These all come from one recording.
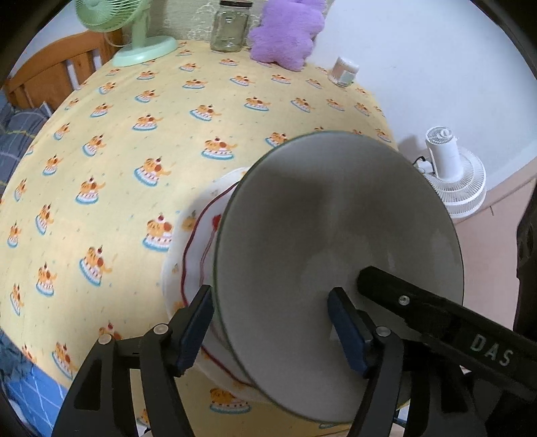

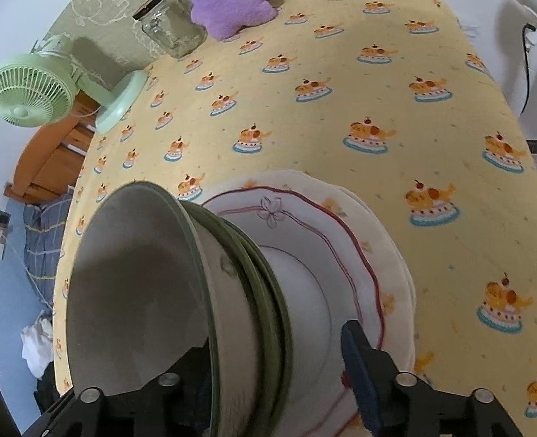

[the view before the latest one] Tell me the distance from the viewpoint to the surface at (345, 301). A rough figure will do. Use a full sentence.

The distance between the lens and the surface at (345, 301) is 9 cm.

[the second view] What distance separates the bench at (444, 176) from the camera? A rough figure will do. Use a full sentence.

The depth at the bench at (444, 176) is 17 cm.

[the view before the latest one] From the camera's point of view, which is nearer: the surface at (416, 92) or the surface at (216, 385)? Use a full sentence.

Of the surface at (416, 92) and the surface at (216, 385), the camera is closer to the surface at (216, 385).

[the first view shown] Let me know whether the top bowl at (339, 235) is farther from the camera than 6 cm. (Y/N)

Y

